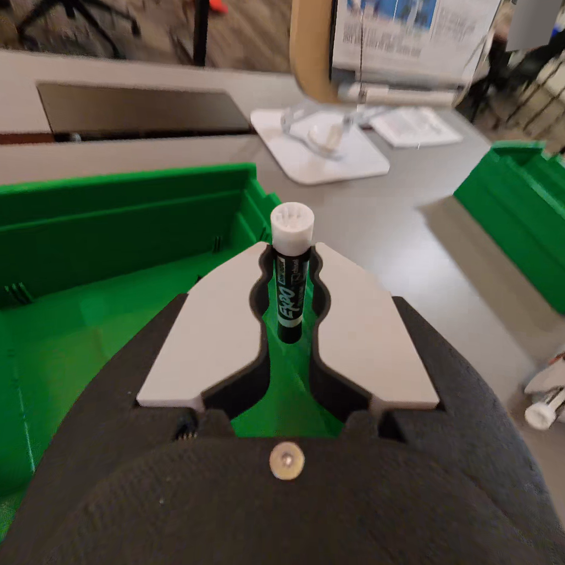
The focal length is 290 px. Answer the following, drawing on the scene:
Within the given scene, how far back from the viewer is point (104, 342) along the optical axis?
0.231m

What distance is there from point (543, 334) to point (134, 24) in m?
2.447

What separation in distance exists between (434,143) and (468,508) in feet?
2.461

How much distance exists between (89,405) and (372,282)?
0.281 feet

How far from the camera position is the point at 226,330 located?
0.083 m

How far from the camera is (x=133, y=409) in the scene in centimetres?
6.5

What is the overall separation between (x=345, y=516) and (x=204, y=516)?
22 mm

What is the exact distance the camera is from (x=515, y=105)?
11.803ft

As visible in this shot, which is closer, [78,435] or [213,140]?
[78,435]

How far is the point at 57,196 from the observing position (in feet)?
0.585

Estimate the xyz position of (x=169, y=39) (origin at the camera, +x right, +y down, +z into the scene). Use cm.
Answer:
(-75.7, -164.0, 185.0)

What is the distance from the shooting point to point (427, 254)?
1.370 ft

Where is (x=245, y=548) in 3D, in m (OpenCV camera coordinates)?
(-0.005, 0.038, 0.043)

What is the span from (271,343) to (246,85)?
1.548 ft

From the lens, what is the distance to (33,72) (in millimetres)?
353

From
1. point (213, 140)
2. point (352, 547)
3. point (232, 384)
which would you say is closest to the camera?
point (352, 547)

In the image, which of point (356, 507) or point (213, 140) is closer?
point (356, 507)

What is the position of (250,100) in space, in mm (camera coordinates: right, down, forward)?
(-54, -317, 477)

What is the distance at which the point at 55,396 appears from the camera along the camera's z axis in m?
0.206

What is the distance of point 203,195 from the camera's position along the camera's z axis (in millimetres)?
238

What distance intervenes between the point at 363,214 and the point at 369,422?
39.5 cm

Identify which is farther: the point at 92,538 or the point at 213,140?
the point at 213,140

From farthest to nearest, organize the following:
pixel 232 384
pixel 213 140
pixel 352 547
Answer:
pixel 213 140 > pixel 232 384 > pixel 352 547
